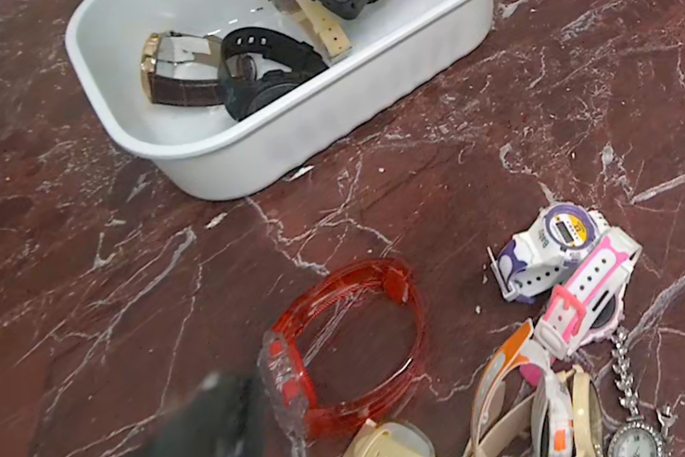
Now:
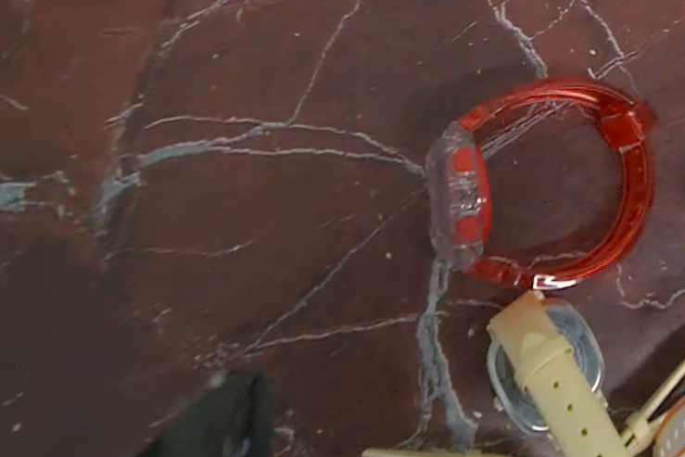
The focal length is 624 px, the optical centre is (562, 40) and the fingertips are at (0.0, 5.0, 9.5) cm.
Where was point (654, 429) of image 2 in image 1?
out of view
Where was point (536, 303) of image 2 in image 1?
[371, 430]
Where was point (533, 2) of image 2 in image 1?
[319, 242]
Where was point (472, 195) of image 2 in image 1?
[286, 368]
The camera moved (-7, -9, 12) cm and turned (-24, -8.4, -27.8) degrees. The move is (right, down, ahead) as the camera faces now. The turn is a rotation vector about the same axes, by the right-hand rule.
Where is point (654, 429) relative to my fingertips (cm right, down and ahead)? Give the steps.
Match in image 1: out of view, so can't triangulate
Estimated depth: about 19.2 cm
Right of the camera: about 2.8 cm
Down from the camera: about 11.2 cm
From the fingertips = (right, down, depth) - fingertips = (2.8, 11.2, 19.2) - (0.0, 5.0, 9.5) = (2.8, 6.2, 9.7) cm
Between the fingers? no
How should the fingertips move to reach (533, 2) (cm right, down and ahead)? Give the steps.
Match in image 1: (319, 242)
Lens distortion: small, but non-square pixels can throw off triangulation
Estimated depth: about 24.3 cm
Right of the camera = (x - centre x) * depth / focal length = (533 - 562) * 24.3 / 624 = -1.1 cm
Down from the camera = (y - centre y) * depth / focal length = (2 - 40) * 24.3 / 624 = -1.5 cm
From the fingertips = (right, down, depth) - fingertips = (-1.1, -1.5, 24.3) - (0.0, 5.0, 9.5) = (-1.1, -6.5, 14.8) cm
Between the fingers? no
